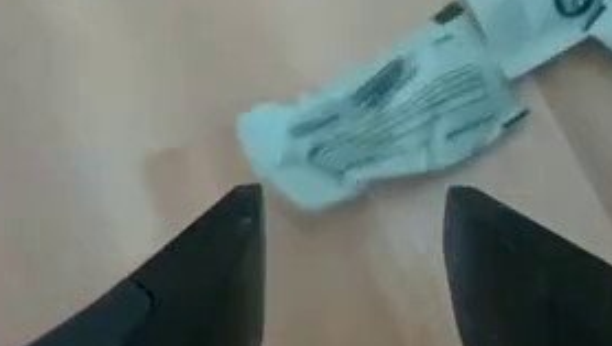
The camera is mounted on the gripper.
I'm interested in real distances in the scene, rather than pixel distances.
Tell me how far it is between the point at <183, 245> and the point at <465, 280>.
About 39 millimeters
What distance is the point at <258, 210> from the camera at?
About 99 millimeters
What depth does the camera see the point at <465, 280> at?
About 98 millimeters
Pick the farther one: the point at <595, 29> or the point at <183, 245>.
The point at <595, 29>
Give the depth of the point at <492, 65> relative to the camera.
About 151 millimeters
